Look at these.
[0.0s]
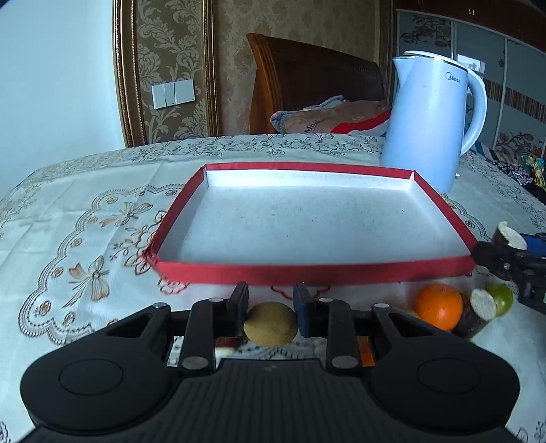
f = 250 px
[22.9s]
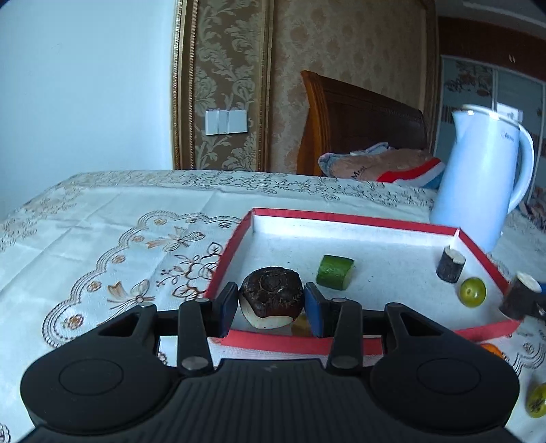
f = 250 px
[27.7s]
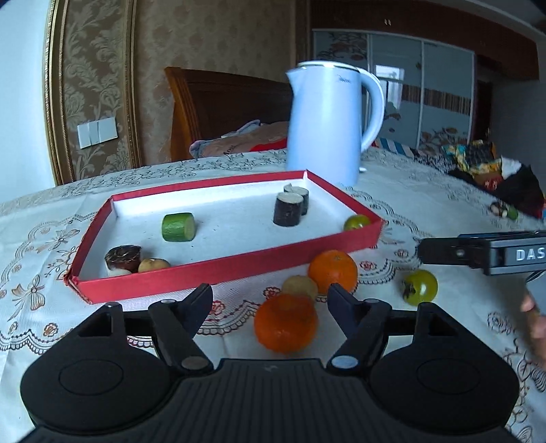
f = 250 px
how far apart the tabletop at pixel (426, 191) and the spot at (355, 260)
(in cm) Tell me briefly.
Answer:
approx 33.6cm
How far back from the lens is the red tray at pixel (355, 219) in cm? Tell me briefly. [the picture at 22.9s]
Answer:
32.8cm, roughly.
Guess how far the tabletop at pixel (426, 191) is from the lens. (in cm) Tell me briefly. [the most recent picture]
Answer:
The depth is 46.7cm.
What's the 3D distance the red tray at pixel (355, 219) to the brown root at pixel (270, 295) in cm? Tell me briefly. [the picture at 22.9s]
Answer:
Around 22.9cm, point to point.
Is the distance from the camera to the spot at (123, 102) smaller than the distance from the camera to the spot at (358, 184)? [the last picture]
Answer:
No
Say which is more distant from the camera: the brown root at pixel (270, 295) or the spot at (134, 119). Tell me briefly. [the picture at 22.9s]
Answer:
The farther one is the spot at (134, 119).
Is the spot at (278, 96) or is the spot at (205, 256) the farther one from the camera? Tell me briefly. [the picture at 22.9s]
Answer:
I think the spot at (278, 96).
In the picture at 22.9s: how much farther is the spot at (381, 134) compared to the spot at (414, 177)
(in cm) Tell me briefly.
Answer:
The spot at (381, 134) sits 32.3cm further back.
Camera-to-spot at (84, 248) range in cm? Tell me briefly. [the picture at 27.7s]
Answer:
The depth is 21.5cm.
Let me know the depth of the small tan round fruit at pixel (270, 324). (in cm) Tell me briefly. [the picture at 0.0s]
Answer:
I'd estimate 12.6cm.
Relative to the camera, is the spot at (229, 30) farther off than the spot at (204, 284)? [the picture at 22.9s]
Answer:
Yes
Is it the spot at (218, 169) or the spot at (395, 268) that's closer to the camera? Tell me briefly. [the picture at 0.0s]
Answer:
The spot at (395, 268) is closer to the camera.
